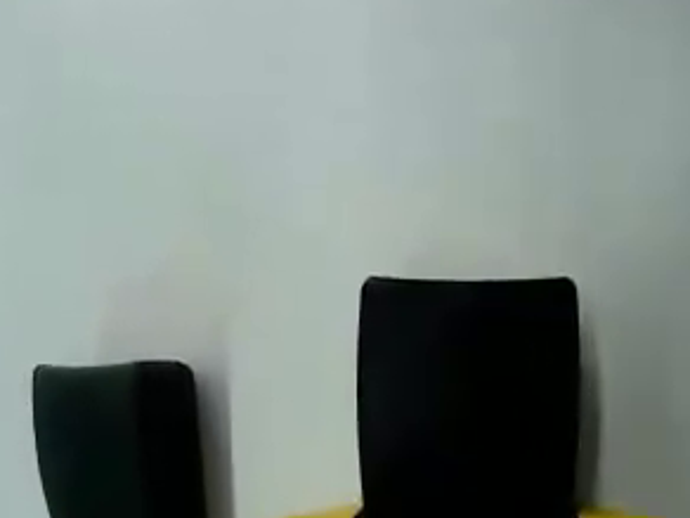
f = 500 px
Does the camera see the spot at pixel (284,460) at a greater distance than the spot at pixel (131,337)? Reply YES or NO.

NO

Who's farther from the camera here, the spot at pixel (336,86) or the spot at pixel (405,235)?

The spot at pixel (336,86)

What's the depth to the spot at pixel (350,339) (millimetres)?

Approximately 141 mm

what is distance of the spot at pixel (152,218) to the camera
I need it in millimetres.

Approximately 171 mm

For the log: distance between the spot at pixel (336,86) and the spot at pixel (284,460) (millimetres)?

Approximately 122 mm

How far is the spot at pixel (131,337) from the spot at pixel (350,339) (millimetres)?

Approximately 79 mm

